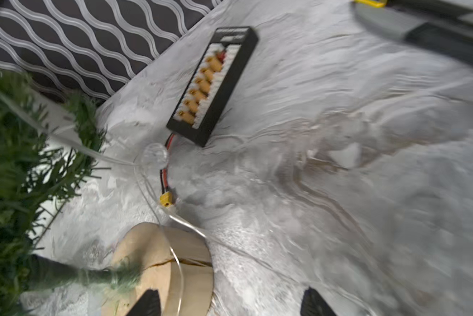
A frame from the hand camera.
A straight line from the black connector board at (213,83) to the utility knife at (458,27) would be 22 cm long.
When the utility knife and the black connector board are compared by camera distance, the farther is the black connector board.
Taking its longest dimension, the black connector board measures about 14 cm.
